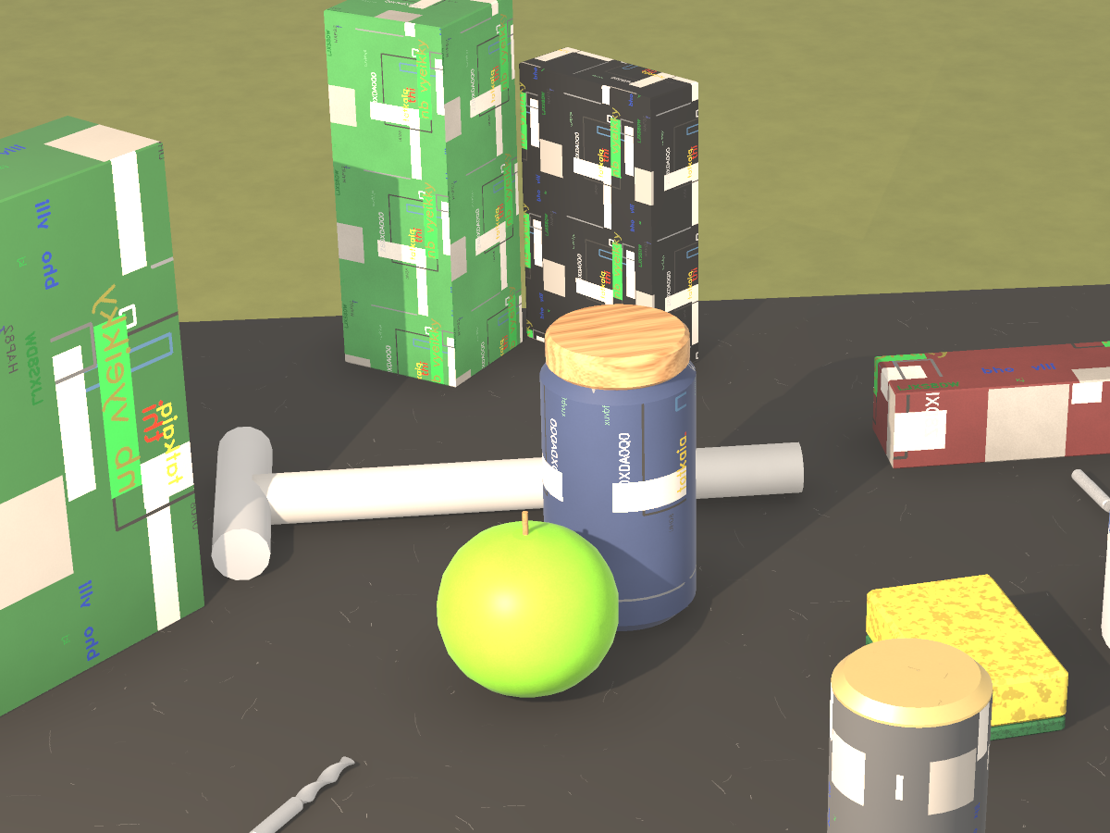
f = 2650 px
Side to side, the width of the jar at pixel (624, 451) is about 0.067 metres.
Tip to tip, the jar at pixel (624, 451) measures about 0.143 metres.
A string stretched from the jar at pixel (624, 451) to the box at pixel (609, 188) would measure 0.290 metres.
